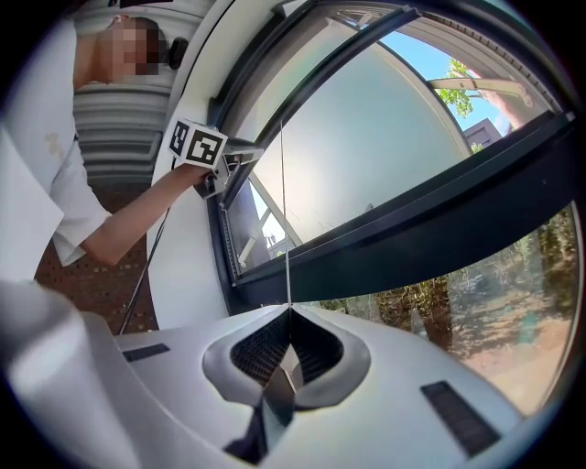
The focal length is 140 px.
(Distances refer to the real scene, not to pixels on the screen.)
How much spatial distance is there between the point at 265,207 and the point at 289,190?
15.6 cm

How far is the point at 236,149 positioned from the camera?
0.244 metres

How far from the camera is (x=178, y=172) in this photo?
0.716ft

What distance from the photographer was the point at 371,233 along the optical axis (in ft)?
0.481

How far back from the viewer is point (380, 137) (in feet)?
1.176

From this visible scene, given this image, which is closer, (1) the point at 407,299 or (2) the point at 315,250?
(2) the point at 315,250

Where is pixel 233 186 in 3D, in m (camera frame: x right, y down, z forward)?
(-0.194, -0.165, 0.418)

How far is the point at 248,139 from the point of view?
61.9 centimetres

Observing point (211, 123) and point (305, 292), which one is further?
point (211, 123)

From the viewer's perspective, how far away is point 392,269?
0.144 metres

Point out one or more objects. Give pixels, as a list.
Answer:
- thin white cord (285,201)

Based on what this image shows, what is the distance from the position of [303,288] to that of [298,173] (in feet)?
1.619

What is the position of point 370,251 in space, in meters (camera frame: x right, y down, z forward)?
(0.097, 0.018, 0.158)

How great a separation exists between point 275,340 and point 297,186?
1.976 feet

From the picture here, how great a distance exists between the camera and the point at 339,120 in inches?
15.59

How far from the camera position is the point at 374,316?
1261mm

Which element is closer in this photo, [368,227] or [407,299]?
[368,227]

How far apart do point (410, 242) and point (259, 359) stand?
0.175 m
